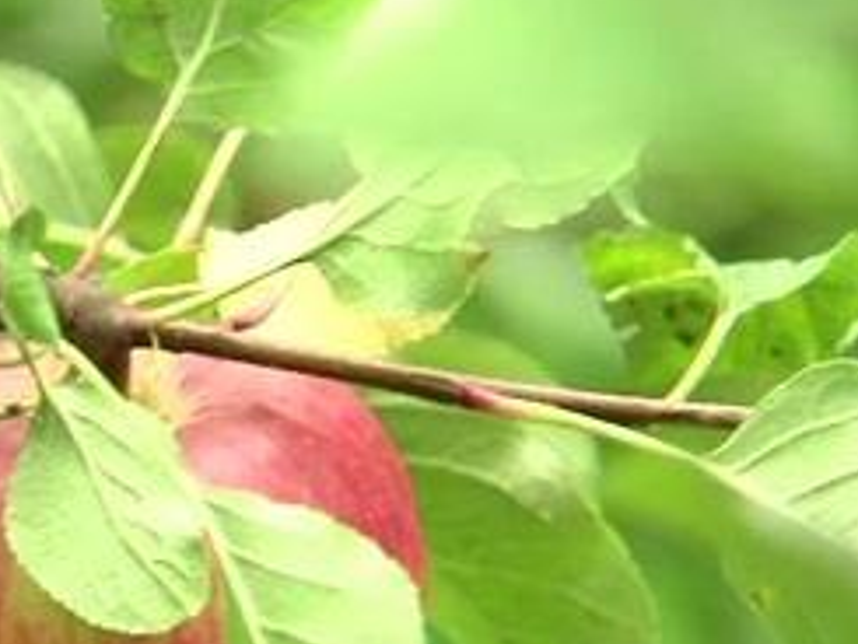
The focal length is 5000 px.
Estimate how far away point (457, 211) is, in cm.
58.8
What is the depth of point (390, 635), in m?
0.555
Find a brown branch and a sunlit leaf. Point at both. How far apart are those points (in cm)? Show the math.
Brown branch: pixel (439, 379), depth ~ 58.1 cm
Sunlit leaf: pixel (534, 579), depth ~ 63.4 cm
Gap across the image ~ 3.2 cm
Depth gap = 63.4 - 58.1 = 5.3 cm
Distance = sqrt(gap across the image**2 + depth gap**2) = sqrt(3.2**2 + 5.3**2) = 6.2 cm
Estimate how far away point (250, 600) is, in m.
0.563
